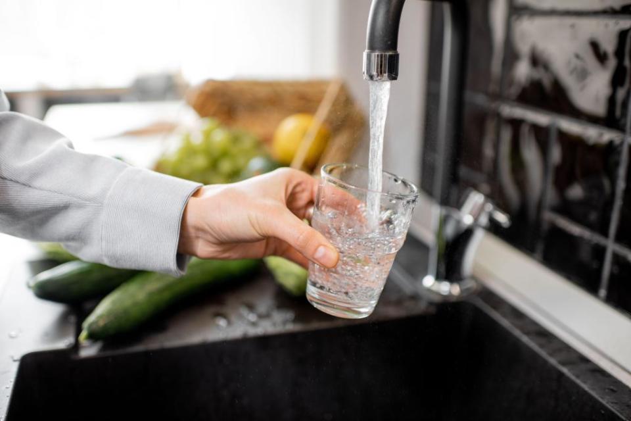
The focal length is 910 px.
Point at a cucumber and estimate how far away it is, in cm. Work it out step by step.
Location: (156, 296)
Edges: (79, 335), (257, 260)
Size in the image = √((257 − 79)² + (335 − 260)²) = 193 px
Physical size ≈ 20.4 cm
Distance from the camera = focal length × physical size ÷ size in the image = 910 × 20.4 ÷ 193 = 96.2 cm
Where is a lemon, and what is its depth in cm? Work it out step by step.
Location: (296, 137)
Edges: (271, 143), (329, 135)
Size in the image = √((329 − 271)² + (143 − 135)²) = 59 px
Physical size ≈ 8.3 cm
Distance from the camera = focal length × physical size ÷ size in the image = 910 × 8.3 ÷ 59 = 128.0 cm
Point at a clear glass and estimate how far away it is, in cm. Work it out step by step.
Location: (357, 237)
Edges: (341, 316), (367, 169)
Size in the image = √((367 − 341)² + (316 − 169)²) = 149 px
Physical size ≈ 12.7 cm
Distance from the camera = focal length × physical size ÷ size in the image = 910 × 12.7 ÷ 149 = 77.6 cm
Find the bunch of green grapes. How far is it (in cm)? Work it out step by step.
Location: (212, 155)
Edges: (156, 167), (261, 145)
Size in the image = √((261 − 156)² + (167 − 145)²) = 107 px
Physical size ≈ 14.9 cm
Distance from the camera = focal length × physical size ÷ size in the image = 910 × 14.9 ÷ 107 = 126.7 cm
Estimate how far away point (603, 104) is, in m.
0.92
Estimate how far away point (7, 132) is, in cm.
83.4
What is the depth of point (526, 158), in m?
1.04
